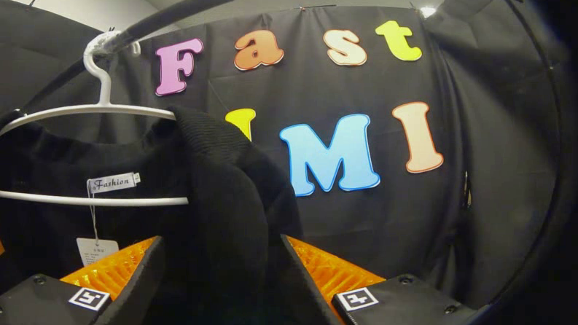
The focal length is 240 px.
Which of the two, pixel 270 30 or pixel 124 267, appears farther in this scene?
pixel 270 30

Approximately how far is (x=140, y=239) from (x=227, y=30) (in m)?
1.20

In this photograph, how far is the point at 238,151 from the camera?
20.4cm

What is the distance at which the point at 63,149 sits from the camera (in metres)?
0.15

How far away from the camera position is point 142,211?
185 mm

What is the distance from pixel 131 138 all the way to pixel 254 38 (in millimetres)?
818

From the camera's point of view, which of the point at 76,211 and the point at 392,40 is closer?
the point at 76,211

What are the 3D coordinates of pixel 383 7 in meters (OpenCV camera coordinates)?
(0.599, -0.895, 0.933)

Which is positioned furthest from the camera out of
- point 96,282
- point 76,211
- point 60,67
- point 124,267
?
point 60,67

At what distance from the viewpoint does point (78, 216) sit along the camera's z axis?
0.498ft

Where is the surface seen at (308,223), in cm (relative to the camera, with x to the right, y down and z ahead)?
(8.0, 24.7, 82.0)

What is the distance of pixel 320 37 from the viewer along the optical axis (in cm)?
92.7

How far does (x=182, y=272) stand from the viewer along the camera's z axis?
194 millimetres

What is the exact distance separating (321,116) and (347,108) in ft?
0.36

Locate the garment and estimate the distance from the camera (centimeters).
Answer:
[221,193], 18.4 centimeters

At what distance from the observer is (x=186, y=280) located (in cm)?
19.5

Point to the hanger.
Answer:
(100, 106)

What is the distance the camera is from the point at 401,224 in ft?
2.56

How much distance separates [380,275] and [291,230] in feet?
2.52

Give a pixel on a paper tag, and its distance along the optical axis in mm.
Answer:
(96, 248), 160 mm
